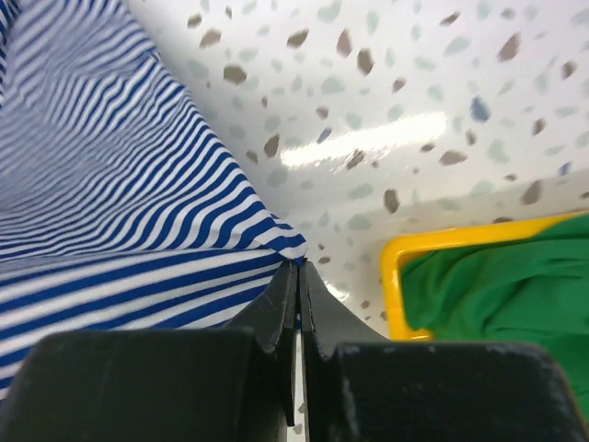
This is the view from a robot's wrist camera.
Relative to the camera, the yellow tray seen at (398,253) sits at a depth of 25 cm.
Looking through the camera, pixel (274,38) is about 31 cm away.
From where the picture was taken, pixel (352,283) is about 32 cm away.
From the viewpoint of this photo, pixel (309,185) is 32 cm away.
The direct distance between pixel (276,91) and pixel (554,91) works out to 23 cm.
By my estimate, pixel (276,91) is 31 cm from the camera.
